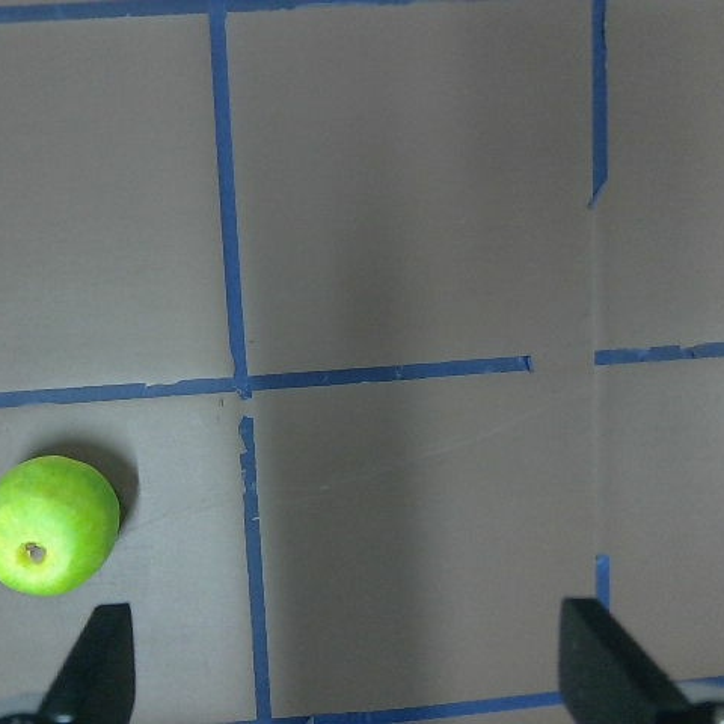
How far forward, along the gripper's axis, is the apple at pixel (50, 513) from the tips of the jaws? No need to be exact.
24 cm

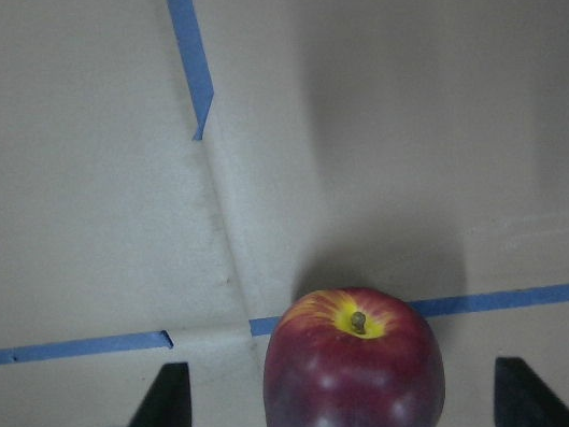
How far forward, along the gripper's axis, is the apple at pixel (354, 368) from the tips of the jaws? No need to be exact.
2 cm

